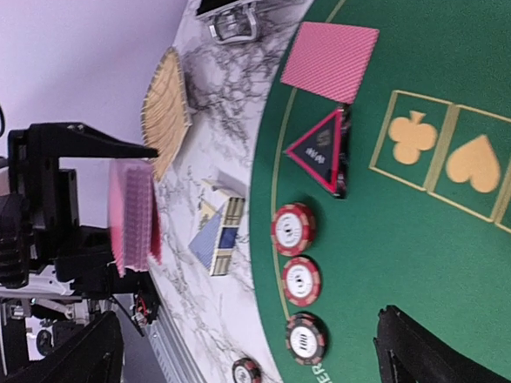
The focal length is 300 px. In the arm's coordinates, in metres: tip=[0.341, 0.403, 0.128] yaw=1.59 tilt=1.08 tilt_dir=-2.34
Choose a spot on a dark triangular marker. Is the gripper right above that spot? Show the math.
Dark triangular marker: at (319, 151)
Spot straight below the gripper: (397, 286)
Gap right in the image: about -0.050 m
Gap up in the image: about 0.096 m
Image right, in the arm's axes = (cos(yaw), sin(yaw)) = (cos(1.59), sin(1.59)) = (-0.019, 1.000)
Image up, in the arm's axes = (-sin(yaw), cos(yaw)) = (-1.000, -0.019)
Move = gap right * image right + gap up * image up = -0.050 * (-0.019, 1.000) + 0.096 * (-1.000, -0.019) = (-0.095, -0.052) m
Target = tip + move = (0.341, 0.403) + (-0.095, -0.052) = (0.246, 0.351) m
Distance to move = sqrt((-0.095)^2 + (-0.052)^2) = 0.108 m
Lined up (within 0.02 m)? 0.108 >= 0.02, so no
